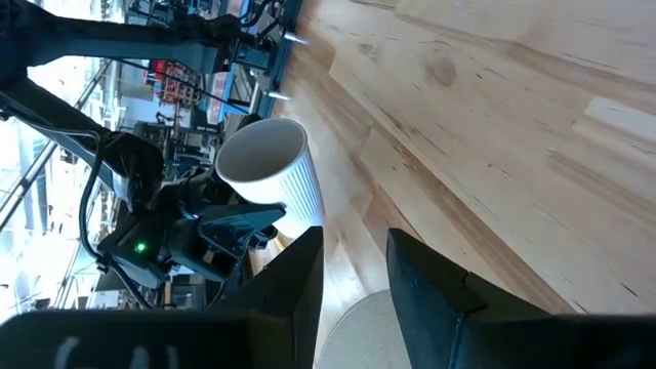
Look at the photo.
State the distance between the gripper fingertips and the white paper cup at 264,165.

~235 mm

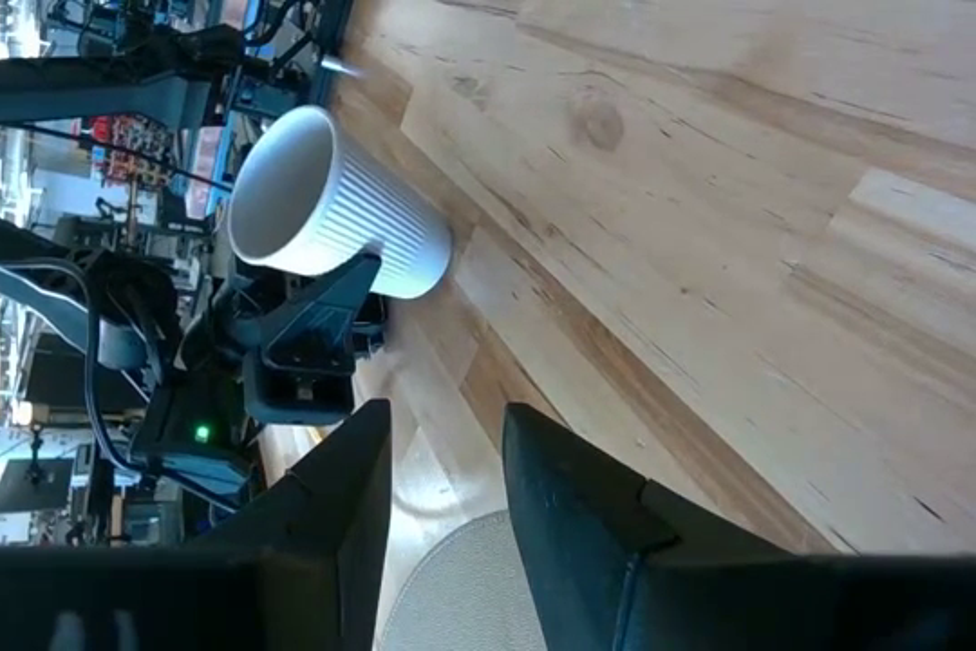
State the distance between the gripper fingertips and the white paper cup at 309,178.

~240 mm

